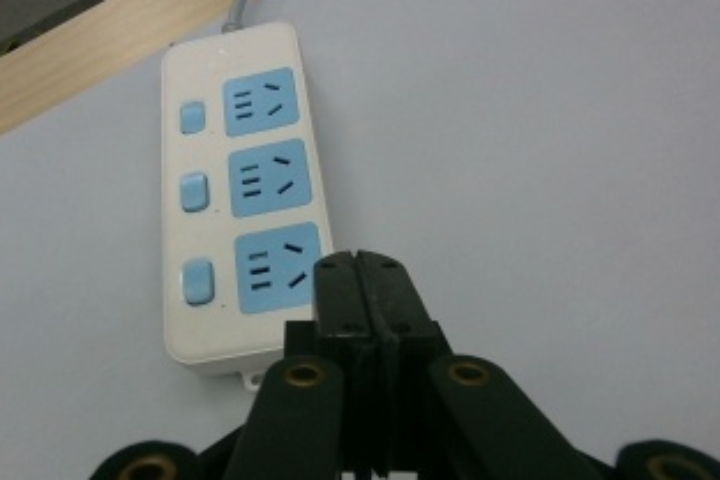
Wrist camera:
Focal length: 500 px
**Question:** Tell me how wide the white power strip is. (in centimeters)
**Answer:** 6.9

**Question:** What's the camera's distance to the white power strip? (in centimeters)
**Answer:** 20.5

